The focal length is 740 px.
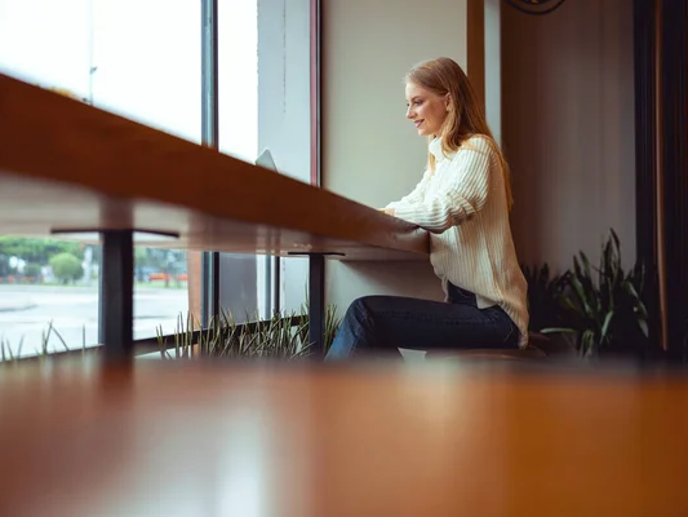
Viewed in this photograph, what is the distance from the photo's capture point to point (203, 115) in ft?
9.45

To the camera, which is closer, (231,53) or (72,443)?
(72,443)

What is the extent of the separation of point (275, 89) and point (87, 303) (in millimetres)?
2158

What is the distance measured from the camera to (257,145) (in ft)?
11.5

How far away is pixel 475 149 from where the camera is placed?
2.11m

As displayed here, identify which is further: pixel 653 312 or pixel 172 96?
pixel 653 312

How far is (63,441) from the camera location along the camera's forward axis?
8.3 inches

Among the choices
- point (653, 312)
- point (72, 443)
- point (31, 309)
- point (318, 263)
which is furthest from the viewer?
point (653, 312)

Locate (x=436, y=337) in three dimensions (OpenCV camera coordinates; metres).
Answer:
(0.25, 0.21, 1.97)

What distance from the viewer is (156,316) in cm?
248

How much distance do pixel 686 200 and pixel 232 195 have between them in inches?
179

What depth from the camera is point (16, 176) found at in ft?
0.95

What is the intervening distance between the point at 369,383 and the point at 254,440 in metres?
0.10

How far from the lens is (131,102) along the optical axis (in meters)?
2.24

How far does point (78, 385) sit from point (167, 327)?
232 centimetres

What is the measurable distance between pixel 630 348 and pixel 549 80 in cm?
181

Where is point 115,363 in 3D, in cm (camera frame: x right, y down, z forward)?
(-11, 5, 36)

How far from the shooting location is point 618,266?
453cm

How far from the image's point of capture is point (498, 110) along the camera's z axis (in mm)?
4542

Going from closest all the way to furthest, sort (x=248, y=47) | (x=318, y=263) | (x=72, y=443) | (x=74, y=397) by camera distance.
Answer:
(x=72, y=443)
(x=74, y=397)
(x=318, y=263)
(x=248, y=47)

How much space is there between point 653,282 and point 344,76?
7.31 feet

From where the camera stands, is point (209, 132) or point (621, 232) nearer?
point (209, 132)

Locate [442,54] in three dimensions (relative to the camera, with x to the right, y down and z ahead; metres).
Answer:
(0.47, -0.97, 3.55)
